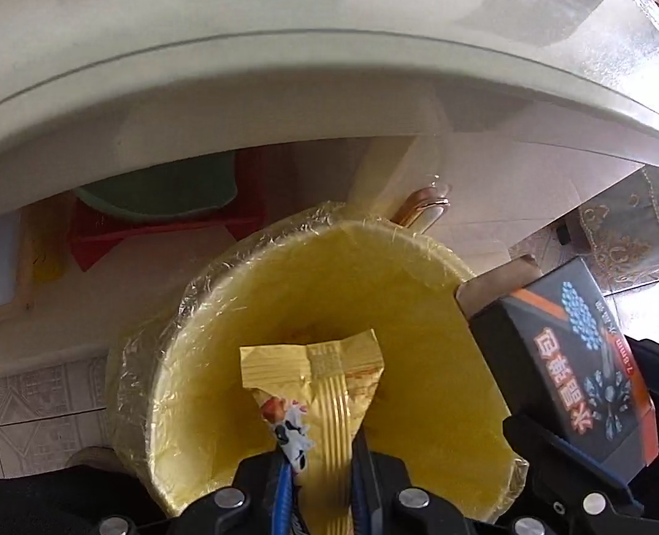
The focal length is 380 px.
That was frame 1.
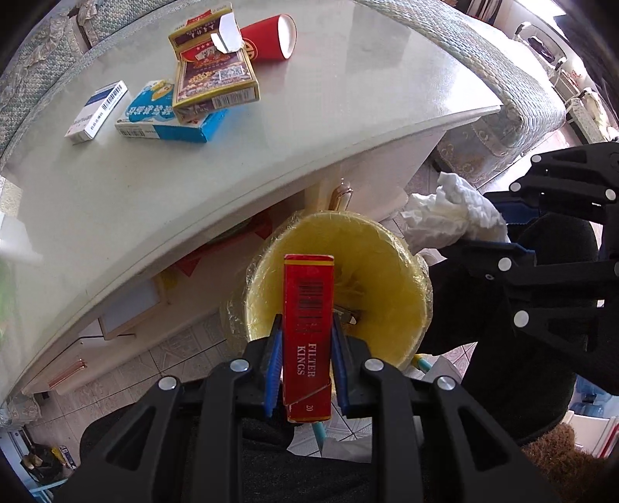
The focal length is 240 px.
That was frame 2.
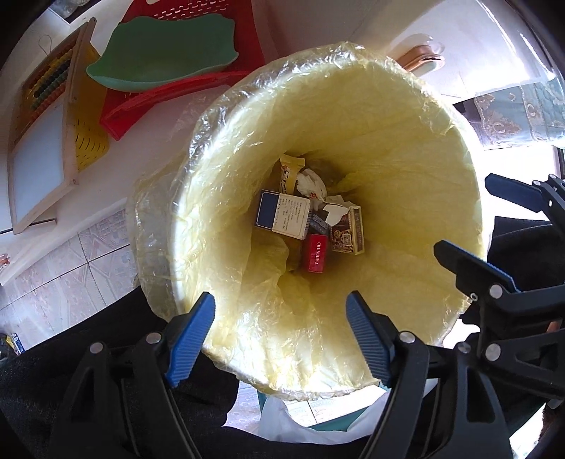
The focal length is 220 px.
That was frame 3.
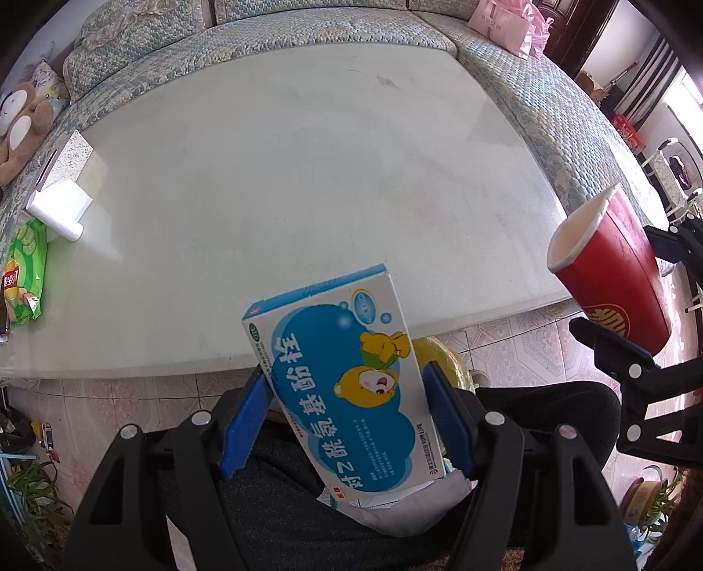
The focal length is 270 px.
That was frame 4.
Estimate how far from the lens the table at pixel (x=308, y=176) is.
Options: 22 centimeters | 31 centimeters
31 centimeters
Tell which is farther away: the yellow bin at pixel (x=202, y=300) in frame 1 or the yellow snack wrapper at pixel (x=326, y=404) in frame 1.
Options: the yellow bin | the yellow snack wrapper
the yellow bin
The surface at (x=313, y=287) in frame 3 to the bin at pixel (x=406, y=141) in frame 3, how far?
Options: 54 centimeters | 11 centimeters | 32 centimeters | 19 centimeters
19 centimeters
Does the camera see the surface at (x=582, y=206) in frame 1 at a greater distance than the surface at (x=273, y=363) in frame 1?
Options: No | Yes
Yes
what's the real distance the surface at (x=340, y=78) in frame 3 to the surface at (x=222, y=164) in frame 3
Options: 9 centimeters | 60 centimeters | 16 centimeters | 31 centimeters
9 centimeters
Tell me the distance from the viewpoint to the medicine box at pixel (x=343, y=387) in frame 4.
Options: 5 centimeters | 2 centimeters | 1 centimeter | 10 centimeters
10 centimeters
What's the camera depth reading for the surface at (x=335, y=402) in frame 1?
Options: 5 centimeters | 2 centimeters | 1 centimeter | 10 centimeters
10 centimeters
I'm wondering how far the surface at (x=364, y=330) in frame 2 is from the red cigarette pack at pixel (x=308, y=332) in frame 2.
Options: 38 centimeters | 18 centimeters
38 centimeters
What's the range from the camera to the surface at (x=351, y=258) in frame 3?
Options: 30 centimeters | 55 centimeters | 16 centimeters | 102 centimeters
30 centimeters
